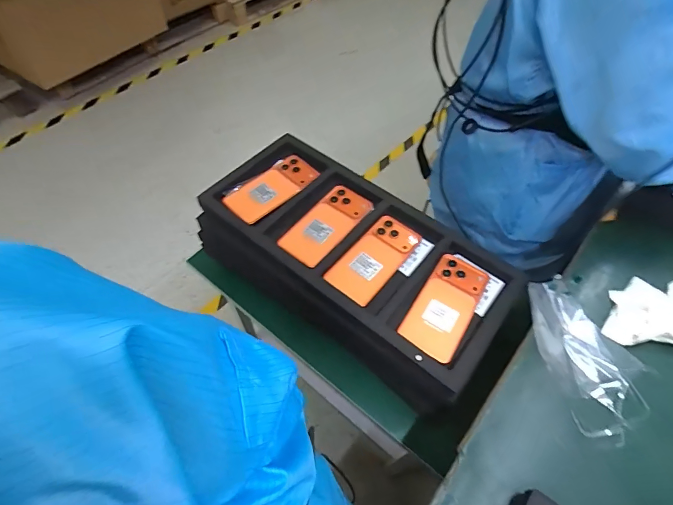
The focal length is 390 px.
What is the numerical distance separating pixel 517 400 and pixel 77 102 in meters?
1.826

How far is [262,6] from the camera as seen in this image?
197.5cm

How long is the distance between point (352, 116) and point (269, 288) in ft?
4.499

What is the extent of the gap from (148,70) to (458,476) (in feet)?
6.393

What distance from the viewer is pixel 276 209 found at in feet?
2.061

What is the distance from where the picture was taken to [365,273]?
57.6cm

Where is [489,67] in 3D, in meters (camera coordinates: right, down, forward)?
(0.242, -0.292, 0.613)

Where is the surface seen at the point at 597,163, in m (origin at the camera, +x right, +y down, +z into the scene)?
(0.457, -0.157, 0.679)

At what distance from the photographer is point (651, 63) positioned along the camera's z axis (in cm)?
42.7

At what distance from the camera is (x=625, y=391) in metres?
0.394

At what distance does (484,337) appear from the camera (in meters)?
0.524

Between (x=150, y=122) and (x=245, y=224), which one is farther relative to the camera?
(x=150, y=122)

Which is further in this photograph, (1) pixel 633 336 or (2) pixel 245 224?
(2) pixel 245 224

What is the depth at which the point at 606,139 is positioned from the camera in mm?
482

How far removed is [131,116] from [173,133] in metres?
0.172

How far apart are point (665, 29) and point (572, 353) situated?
0.356 m

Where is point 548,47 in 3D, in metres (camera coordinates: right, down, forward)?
(0.278, -0.269, 0.508)

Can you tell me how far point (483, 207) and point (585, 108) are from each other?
29.8 centimetres

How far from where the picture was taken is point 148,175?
5.498ft

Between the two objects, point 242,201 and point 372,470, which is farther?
point 372,470

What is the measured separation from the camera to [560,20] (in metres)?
0.486

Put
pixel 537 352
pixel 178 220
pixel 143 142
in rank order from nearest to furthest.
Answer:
pixel 537 352 → pixel 178 220 → pixel 143 142

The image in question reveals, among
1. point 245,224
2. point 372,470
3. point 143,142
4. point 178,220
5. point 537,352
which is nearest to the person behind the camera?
point 537,352
